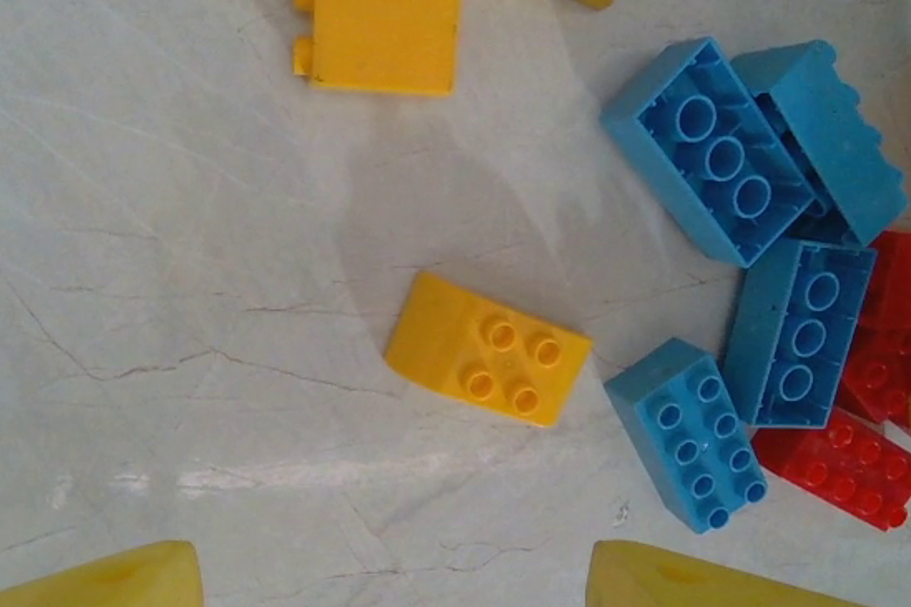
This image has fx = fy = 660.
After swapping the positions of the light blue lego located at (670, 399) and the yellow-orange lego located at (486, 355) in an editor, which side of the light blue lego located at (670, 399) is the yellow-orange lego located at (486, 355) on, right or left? Right.
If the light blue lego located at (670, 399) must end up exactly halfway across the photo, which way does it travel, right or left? Left.
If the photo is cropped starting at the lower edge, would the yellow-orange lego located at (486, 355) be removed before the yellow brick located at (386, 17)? Yes.
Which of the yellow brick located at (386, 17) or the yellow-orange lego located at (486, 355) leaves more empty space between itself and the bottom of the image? The yellow brick.
